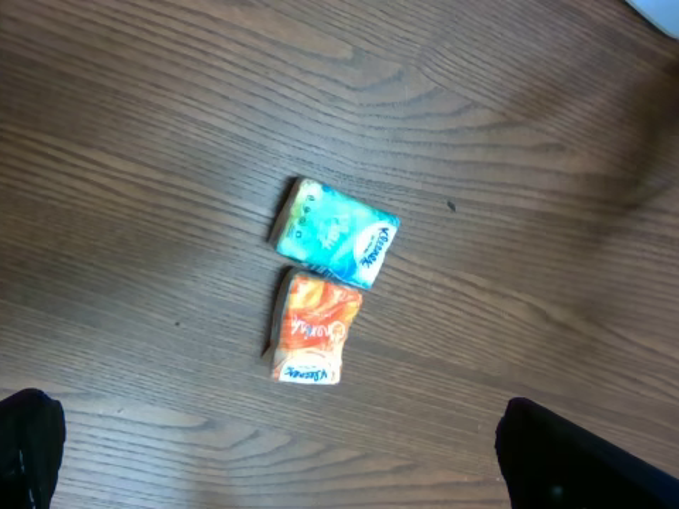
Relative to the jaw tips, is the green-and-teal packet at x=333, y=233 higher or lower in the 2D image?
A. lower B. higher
B.
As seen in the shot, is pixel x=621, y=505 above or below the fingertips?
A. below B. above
A.
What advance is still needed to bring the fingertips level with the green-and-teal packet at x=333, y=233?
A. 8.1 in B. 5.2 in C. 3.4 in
A.
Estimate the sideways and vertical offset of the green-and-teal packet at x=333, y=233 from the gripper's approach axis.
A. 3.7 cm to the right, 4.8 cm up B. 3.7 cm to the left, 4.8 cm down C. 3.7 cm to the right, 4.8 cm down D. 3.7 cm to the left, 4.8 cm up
C.
